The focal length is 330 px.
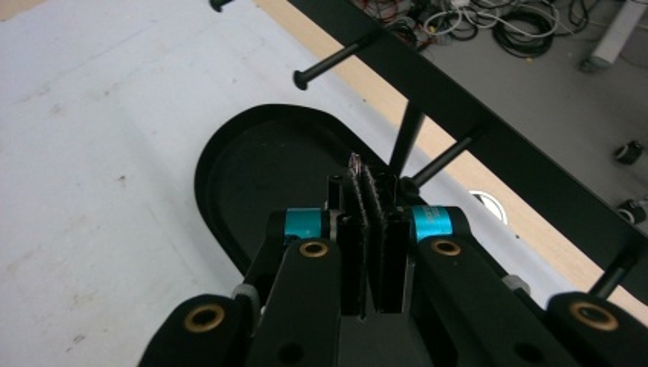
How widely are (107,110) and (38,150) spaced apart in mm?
78

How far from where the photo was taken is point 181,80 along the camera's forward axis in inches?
14.93

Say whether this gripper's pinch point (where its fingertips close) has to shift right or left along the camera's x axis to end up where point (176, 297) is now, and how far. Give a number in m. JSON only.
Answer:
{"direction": "left", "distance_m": 0.136}

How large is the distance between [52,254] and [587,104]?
4.836ft

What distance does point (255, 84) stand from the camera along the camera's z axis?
14.72 inches

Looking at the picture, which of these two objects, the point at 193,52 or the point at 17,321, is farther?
the point at 193,52

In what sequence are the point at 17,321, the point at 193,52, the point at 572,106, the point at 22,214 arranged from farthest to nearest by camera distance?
the point at 572,106 > the point at 193,52 > the point at 22,214 > the point at 17,321

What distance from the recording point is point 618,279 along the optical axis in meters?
0.107

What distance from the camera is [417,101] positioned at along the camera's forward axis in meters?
0.150

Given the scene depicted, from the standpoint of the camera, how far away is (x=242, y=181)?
326 millimetres

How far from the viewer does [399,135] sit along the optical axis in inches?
7.81

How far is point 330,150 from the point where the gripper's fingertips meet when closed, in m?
0.225

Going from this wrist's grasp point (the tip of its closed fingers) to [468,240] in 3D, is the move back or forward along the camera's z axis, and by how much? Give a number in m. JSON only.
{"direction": "back", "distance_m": 0.030}

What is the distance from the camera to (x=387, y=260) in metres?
0.081

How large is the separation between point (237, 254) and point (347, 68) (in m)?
0.243

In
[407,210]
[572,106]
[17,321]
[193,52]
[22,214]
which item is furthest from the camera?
[572,106]

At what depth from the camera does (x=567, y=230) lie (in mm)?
124

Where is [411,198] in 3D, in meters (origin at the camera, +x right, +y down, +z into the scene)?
(0.026, 0.004, 0.096)

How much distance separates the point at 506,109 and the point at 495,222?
101.0 centimetres

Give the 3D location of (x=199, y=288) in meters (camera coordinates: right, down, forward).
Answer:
(-0.108, 0.091, 0.287)

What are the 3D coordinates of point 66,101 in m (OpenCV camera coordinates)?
(-0.289, -0.092, 0.371)

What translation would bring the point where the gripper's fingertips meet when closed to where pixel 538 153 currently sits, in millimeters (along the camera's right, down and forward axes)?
(68, -17, 5)

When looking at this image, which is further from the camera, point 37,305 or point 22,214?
point 22,214

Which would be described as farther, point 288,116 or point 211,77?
point 211,77

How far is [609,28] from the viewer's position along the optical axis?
1.206 metres

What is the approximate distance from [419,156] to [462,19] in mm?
1215

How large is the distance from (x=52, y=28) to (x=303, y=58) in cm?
32.4
